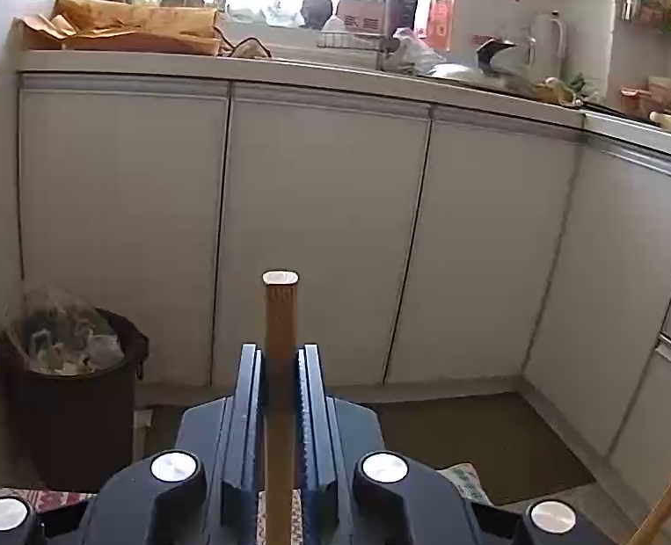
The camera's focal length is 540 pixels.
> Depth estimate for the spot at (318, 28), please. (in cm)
140.8
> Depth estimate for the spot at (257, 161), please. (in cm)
97.9
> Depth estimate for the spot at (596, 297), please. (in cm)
110.7
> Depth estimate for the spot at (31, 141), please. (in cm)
85.4
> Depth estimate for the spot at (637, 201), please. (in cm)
98.5
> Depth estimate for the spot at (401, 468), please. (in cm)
8.3
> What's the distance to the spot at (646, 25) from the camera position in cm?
127.0
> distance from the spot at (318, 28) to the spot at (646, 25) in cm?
97.4
